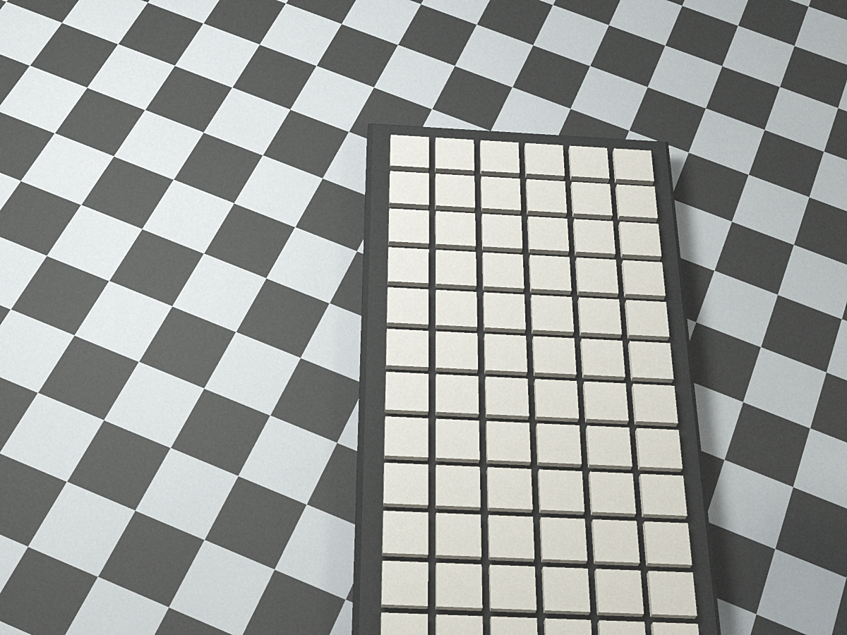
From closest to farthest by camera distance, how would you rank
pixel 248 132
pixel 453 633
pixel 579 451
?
pixel 453 633 → pixel 579 451 → pixel 248 132

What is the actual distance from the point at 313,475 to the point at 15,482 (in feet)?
0.356

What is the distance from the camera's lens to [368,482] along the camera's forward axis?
526mm

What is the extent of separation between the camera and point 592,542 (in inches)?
20.54

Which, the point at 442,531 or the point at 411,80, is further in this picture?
the point at 411,80

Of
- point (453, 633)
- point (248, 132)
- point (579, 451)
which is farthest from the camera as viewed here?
point (248, 132)

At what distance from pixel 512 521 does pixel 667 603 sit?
61mm

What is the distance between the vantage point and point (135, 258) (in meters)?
0.583

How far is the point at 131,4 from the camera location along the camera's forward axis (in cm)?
65.3

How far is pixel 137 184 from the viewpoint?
60.2 centimetres

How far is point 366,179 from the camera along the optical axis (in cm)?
59.9

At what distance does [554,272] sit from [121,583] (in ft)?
0.676

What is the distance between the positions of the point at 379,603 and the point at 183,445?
0.099m

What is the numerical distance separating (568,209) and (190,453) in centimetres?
18.5

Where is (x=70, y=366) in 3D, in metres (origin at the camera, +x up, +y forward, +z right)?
(-0.019, 0.555, -0.135)

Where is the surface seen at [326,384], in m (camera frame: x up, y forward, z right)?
(-0.026, 0.561, -0.038)

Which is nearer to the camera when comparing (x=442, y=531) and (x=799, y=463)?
(x=442, y=531)

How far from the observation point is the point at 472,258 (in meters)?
0.578

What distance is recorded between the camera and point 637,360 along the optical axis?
1.837ft

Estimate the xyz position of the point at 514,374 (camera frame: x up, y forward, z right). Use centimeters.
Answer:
(-2.2, 55.4, 3.5)

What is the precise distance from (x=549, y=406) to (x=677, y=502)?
0.059 meters

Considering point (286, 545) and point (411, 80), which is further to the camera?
point (411, 80)

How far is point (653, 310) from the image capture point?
57.3 centimetres
